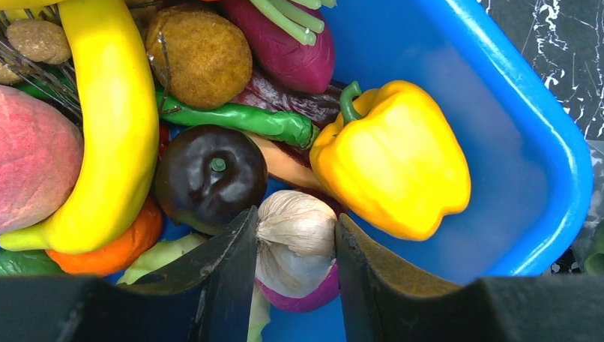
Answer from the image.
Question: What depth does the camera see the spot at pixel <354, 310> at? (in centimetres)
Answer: Roughly 9.4cm.

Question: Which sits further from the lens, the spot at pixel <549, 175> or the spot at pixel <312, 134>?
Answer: The spot at pixel <312, 134>.

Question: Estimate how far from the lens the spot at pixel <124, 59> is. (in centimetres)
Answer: Roughly 15.2cm.

